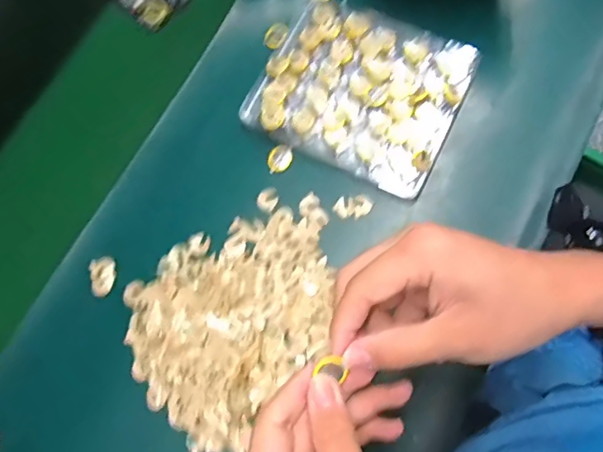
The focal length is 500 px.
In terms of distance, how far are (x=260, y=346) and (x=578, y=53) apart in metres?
0.398

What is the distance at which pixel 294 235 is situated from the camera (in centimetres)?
43.4

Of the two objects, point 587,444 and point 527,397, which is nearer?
point 587,444

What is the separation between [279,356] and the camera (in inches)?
16.16

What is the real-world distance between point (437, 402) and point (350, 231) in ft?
0.584

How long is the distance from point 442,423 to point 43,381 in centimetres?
34.4

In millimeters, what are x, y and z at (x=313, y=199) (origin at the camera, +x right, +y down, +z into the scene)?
(11, -24, 440)

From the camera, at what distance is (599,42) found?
444 millimetres

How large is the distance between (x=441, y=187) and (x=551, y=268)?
16.4 centimetres

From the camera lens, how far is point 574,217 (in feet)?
1.036

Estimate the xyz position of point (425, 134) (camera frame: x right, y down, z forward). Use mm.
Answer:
(108, -80, 421)

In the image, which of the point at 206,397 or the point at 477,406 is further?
the point at 477,406

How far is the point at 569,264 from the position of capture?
0.928ft

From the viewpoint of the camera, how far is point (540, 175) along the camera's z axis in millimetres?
421

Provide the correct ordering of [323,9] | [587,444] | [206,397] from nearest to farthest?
[587,444], [206,397], [323,9]

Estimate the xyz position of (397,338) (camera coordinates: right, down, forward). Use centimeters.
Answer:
(5.4, 6.2, 27.7)

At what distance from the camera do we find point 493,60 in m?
0.463

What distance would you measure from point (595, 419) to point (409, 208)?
20.8cm

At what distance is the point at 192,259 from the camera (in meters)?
0.442

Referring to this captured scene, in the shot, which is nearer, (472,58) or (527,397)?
(472,58)

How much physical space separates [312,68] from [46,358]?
33.8 cm

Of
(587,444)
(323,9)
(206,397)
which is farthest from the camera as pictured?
(323,9)

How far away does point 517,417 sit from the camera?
0.388 metres
